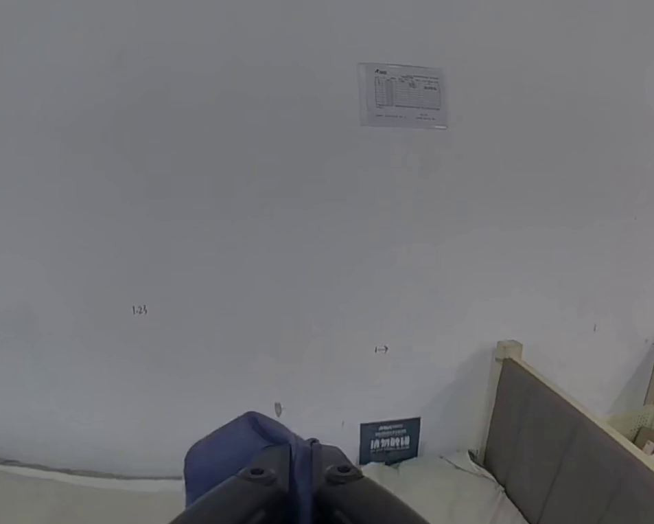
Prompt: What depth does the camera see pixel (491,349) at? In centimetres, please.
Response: 103.4 cm

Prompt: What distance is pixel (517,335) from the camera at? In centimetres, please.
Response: 104.2 cm

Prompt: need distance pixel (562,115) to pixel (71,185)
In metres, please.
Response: 1.363 m

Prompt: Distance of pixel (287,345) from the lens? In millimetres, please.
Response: 958 mm

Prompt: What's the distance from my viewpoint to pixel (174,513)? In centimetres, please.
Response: 75.1 cm

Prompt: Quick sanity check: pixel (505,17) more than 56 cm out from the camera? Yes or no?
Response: Yes

